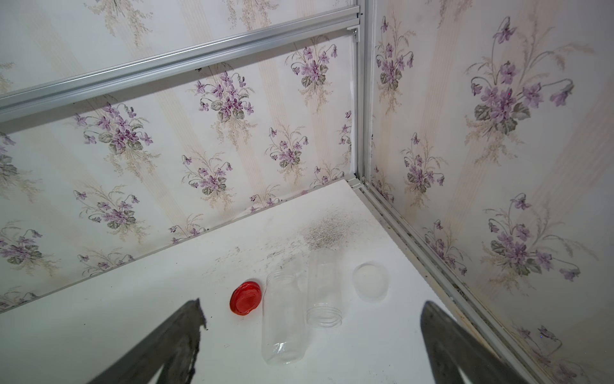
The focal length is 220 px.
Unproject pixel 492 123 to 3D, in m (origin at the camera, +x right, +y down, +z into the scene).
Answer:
(0.266, -0.092, 0.311)

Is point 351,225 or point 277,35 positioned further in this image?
point 351,225

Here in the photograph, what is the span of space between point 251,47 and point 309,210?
381 mm

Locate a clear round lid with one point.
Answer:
(370,281)

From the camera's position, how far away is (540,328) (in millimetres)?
337

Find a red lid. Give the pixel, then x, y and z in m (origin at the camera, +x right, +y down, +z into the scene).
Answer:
(246, 298), at (-0.132, 0.210, 0.451)

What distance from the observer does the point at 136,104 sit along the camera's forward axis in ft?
1.43

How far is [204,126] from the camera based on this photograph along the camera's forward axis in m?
0.50

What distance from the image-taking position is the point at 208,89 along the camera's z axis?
46.5cm

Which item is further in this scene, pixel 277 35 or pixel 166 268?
pixel 166 268

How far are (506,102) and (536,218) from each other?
15.5cm

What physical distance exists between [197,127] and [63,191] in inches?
12.27

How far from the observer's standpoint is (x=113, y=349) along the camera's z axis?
423 mm

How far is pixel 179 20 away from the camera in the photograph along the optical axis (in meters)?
0.39

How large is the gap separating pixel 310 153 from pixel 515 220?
1.514 feet

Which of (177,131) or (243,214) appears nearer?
(177,131)

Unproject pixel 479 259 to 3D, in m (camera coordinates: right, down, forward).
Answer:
(0.322, 0.121, 0.407)

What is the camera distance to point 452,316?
1.249ft

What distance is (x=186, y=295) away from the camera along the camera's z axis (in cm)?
48.0
